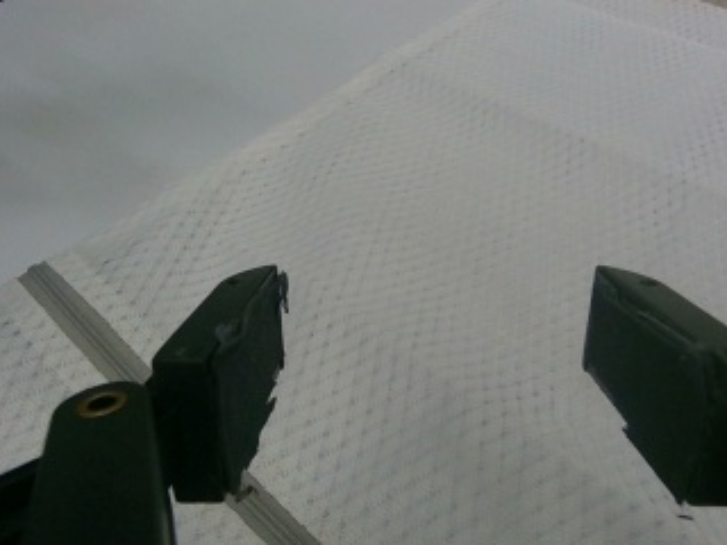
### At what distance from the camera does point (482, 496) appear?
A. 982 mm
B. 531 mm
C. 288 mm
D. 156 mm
D

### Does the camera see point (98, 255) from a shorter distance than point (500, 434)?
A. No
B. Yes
A

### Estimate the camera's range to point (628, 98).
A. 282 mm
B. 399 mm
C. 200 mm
A

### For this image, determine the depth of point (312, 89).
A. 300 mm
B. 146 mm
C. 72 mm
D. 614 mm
A

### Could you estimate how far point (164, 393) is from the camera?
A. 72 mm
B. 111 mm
A

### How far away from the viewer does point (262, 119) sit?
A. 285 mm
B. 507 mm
A

